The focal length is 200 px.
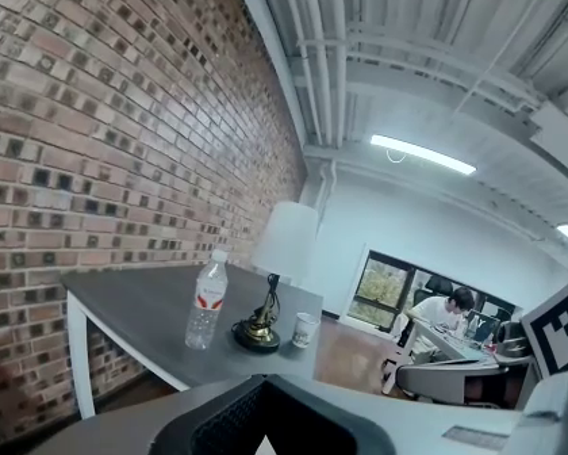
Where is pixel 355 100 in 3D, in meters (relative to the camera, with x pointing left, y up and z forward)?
(-0.875, 1.550, 2.345)

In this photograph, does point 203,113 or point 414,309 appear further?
point 414,309

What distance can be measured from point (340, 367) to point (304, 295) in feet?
4.037

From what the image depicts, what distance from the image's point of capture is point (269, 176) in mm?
2009

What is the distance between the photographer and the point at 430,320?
1709mm

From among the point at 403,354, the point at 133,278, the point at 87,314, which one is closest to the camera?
the point at 87,314

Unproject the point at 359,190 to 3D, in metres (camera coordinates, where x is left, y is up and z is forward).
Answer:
(-1.241, 0.633, 3.387)

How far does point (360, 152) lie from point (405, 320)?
260.5cm

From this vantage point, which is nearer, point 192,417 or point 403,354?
point 192,417

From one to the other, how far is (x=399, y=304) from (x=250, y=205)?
10.229 ft

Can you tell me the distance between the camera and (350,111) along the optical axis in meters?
2.516

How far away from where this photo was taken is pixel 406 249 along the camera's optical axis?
3.192m

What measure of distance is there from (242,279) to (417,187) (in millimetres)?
2870

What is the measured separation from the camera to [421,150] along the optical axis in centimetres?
199.2

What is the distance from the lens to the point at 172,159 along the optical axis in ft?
2.723

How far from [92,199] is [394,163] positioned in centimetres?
323.4

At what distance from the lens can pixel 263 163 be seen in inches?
70.17

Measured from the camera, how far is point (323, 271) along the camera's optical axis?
10.811 ft

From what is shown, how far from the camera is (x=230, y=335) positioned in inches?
19.09

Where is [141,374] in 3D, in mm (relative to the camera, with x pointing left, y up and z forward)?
(798, -807, 787)

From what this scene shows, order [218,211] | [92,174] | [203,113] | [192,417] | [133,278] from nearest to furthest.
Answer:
[192,417] → [92,174] → [133,278] → [203,113] → [218,211]

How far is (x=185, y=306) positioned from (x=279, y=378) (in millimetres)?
586
